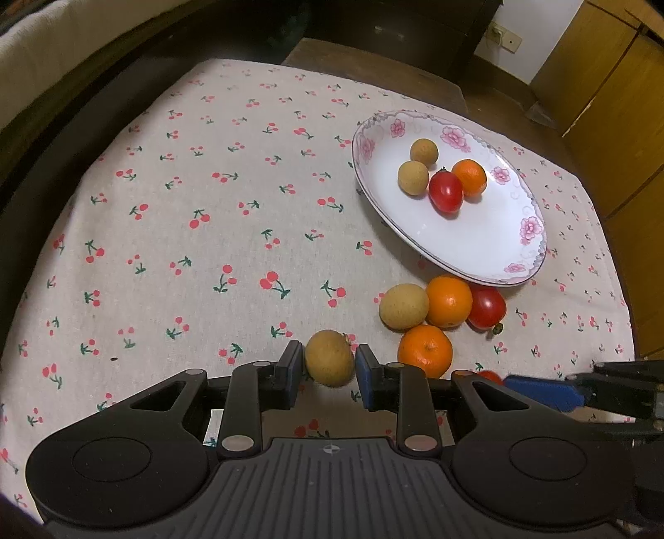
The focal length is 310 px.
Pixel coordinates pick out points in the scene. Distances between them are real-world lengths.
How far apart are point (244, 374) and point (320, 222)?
0.469ft

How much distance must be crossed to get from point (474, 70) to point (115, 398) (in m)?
1.604

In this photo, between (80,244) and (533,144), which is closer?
(80,244)

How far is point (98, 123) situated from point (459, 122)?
39.2cm

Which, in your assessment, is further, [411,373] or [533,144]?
[533,144]

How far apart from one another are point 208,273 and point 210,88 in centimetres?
22.7

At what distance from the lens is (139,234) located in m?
0.180

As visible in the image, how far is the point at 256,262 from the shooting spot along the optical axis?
19.4cm

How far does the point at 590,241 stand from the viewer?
1.007 feet

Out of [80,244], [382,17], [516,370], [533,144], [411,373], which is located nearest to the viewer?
[411,373]

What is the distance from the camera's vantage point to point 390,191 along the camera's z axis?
0.789ft

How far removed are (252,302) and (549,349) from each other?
24.7 centimetres

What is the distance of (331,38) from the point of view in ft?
2.595

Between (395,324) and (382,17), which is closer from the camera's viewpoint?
(395,324)

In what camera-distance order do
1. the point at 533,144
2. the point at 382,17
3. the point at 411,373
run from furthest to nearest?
the point at 533,144, the point at 382,17, the point at 411,373

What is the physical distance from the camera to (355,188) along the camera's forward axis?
0.793 feet

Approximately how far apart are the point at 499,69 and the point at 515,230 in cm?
136.4

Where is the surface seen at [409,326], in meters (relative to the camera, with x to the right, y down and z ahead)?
(0.047, 0.028, 0.183)

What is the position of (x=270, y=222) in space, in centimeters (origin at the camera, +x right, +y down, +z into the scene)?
(-4.2, -4.0, 20.9)

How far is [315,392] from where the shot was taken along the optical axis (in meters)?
0.170

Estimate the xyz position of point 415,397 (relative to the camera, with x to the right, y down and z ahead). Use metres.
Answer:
(0.024, 0.034, 0.082)

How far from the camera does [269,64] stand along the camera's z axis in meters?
0.315

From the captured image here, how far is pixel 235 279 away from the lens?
186 millimetres
